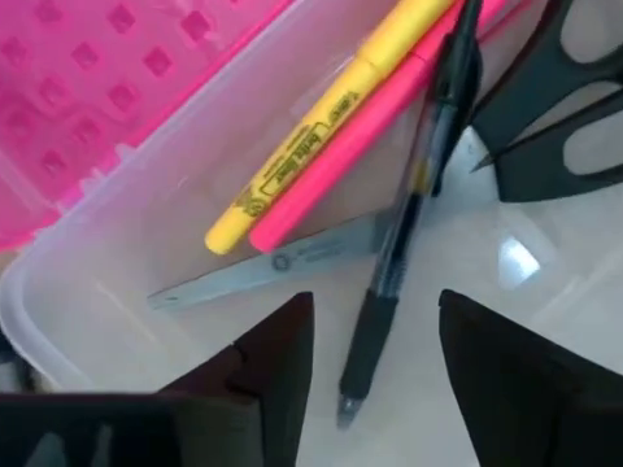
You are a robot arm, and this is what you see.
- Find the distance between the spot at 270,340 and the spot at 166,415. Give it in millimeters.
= 41
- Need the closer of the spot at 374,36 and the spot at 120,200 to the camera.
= spot at 374,36
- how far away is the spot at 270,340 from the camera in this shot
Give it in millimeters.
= 76
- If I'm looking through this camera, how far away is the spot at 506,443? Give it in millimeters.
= 69
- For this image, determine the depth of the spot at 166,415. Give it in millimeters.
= 35
